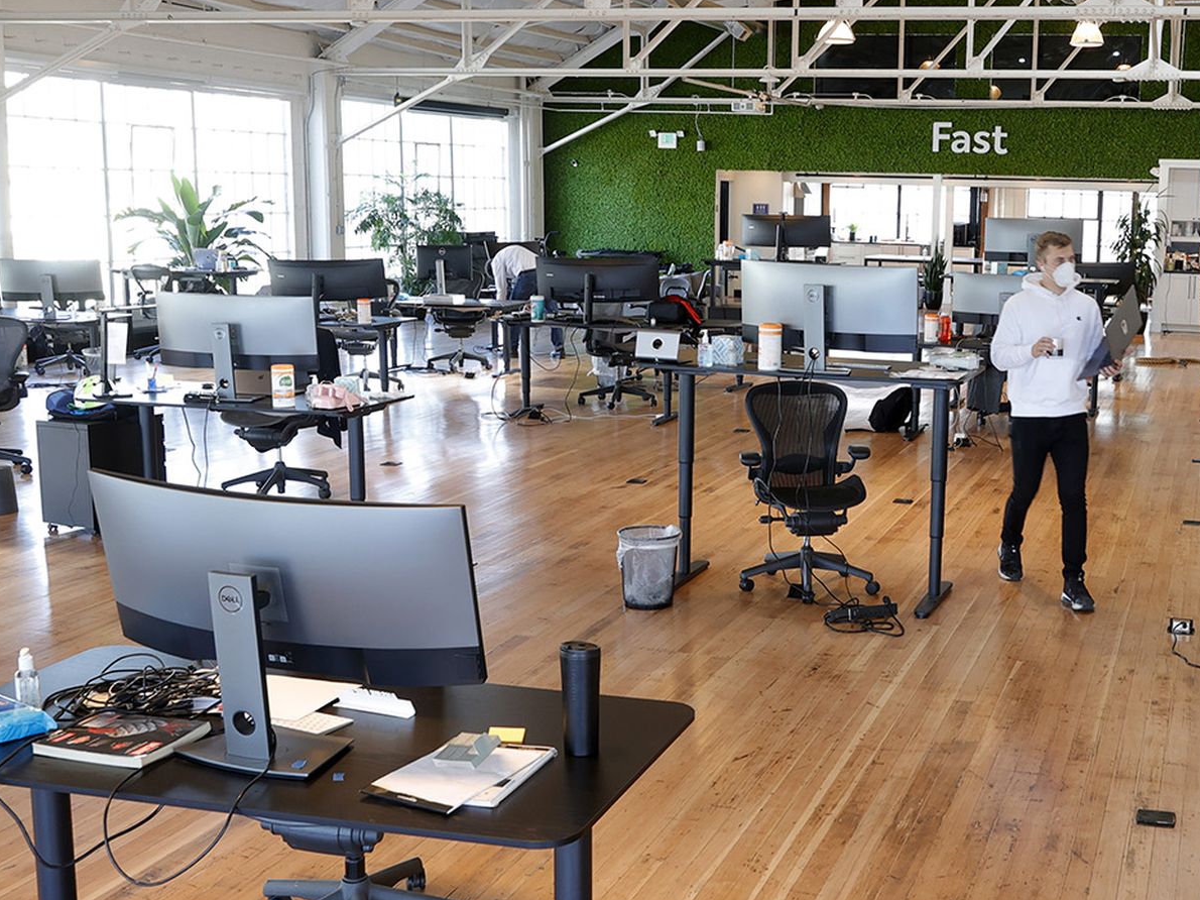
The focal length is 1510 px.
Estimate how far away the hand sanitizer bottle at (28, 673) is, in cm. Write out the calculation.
Edge pixels: (22, 647), (30, 706)
Real size: about 11.3 cm
Size in pixels = sqrt((30 - 22)^2 + (706 - 647)^2) = 60 px
Depth = focal length * real size / size in pixels = 1510 * 11.3 / 60 = 284.4 cm
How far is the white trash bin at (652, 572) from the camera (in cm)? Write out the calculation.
Edge pixels: (648, 524), (648, 610)
Real size: about 35.5 cm
Size in pixels = 610 - 524 = 86 px
Depth = focal length * real size / size in pixels = 1510 * 35.5 / 86 = 623.3 cm
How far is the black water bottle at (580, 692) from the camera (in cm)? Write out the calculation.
Edge pixels: (580, 640), (580, 758)
Real size: about 20.8 cm
Size in pixels = 758 - 640 = 118 px
Depth = focal length * real size / size in pixels = 1510 * 20.8 / 118 = 266.2 cm
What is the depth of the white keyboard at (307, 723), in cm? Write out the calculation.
Edge pixels: (274, 718), (346, 726)
Real size: about 13.3 cm
Size in pixels = sqrt((346 - 274)^2 + (726 - 718)^2) = 72 px
Depth = focal length * real size / size in pixels = 1510 * 13.3 / 72 = 278.9 cm
